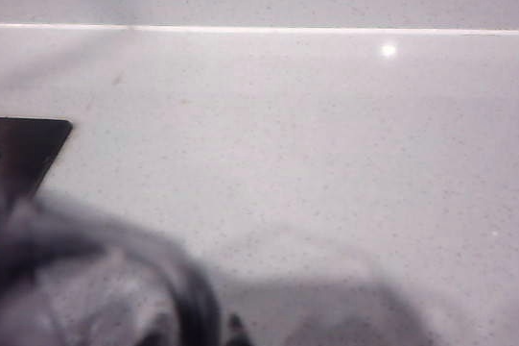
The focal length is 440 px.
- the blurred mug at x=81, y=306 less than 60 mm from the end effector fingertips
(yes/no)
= no
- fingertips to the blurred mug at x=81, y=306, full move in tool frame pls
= left: 47 mm, down: 45 mm, forward: 39 mm
